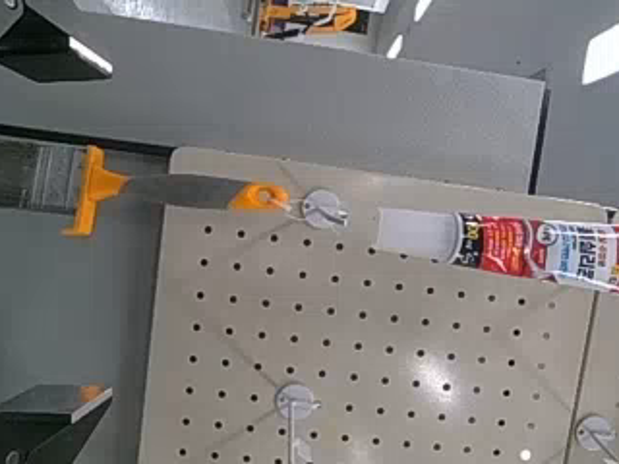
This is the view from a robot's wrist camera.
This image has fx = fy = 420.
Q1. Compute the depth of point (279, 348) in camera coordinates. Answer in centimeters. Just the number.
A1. 37.0

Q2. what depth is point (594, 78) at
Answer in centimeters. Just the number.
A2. 123.8

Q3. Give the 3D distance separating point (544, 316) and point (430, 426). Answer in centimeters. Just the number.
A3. 14.5

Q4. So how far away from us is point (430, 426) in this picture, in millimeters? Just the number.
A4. 380

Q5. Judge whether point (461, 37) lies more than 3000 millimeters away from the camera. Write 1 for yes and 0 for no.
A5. 0

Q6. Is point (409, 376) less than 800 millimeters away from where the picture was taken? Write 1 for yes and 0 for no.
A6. 1

